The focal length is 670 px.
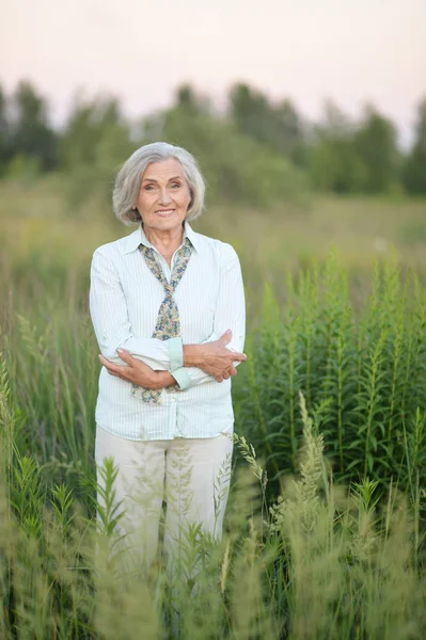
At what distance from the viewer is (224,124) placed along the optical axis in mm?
22422

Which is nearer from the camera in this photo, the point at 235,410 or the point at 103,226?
the point at 235,410

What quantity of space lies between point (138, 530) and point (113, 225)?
13762mm

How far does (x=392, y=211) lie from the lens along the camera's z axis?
30.8 metres

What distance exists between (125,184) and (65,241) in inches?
410

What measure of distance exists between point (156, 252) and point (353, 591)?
168 centimetres

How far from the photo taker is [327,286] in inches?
151

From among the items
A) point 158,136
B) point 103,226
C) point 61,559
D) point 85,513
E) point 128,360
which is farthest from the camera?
point 158,136

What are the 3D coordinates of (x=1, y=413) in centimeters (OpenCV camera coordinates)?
(-88, 39, 278)

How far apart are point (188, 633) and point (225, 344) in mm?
1242

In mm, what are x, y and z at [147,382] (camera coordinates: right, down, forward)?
(-280, 268, 2865)

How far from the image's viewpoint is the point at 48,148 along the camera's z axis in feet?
104

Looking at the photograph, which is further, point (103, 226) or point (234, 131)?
point (234, 131)

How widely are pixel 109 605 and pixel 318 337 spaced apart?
231 cm

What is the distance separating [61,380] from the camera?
4.27 meters

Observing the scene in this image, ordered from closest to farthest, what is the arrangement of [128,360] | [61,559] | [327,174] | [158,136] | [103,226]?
[61,559] < [128,360] < [103,226] < [158,136] < [327,174]

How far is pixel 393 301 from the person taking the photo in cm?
387

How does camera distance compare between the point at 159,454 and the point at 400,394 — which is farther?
the point at 400,394

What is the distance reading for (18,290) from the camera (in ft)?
23.9

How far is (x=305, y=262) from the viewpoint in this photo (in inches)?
506

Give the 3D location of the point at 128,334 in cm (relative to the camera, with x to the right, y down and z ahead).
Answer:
(-37, 6, 294)

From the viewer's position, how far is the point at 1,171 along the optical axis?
29.3 meters

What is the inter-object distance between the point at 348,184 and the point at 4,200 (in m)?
31.3
